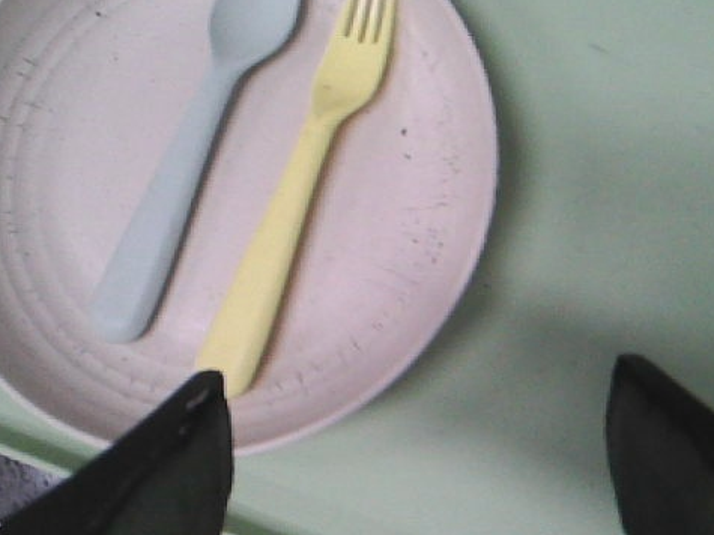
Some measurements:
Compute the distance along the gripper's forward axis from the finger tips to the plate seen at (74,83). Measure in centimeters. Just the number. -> 18.5
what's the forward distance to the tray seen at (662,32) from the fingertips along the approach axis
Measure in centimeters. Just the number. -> 18.7
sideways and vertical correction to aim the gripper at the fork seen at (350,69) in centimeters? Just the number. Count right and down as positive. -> (-2.8, -2.6)
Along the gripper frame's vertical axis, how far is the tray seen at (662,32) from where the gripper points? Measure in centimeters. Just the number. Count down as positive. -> -3.8
